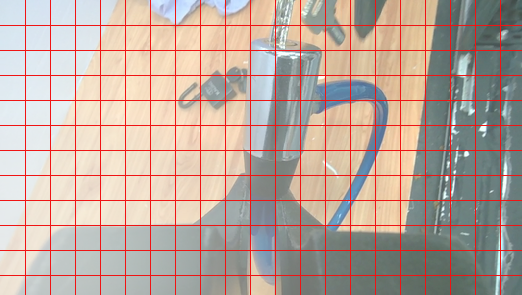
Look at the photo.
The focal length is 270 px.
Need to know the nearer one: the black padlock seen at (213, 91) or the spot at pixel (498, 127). The spot at pixel (498, 127).
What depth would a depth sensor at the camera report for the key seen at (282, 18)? 0.087 m.
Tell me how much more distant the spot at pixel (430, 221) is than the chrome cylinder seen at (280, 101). 0.270 m.
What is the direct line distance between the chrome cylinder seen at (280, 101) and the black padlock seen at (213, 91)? 0.403 m.
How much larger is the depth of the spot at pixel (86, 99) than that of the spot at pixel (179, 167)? 0.118 m.
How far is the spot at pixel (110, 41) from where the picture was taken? 0.624 m.
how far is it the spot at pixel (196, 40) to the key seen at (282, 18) 0.517 m.
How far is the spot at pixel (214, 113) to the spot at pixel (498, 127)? 0.426 m.
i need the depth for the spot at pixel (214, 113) 0.484 m.
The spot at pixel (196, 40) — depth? 0.547 m.
